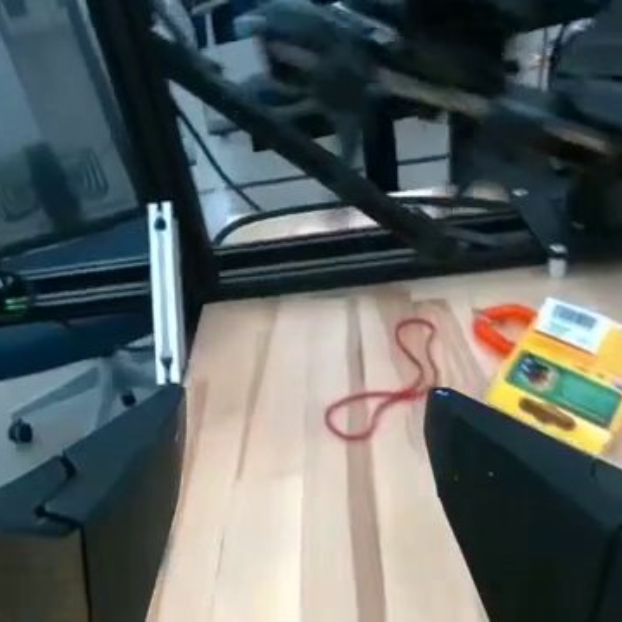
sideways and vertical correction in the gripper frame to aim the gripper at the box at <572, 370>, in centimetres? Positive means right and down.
19.3, 10.4

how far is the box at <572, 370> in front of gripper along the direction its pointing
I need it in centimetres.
22.5

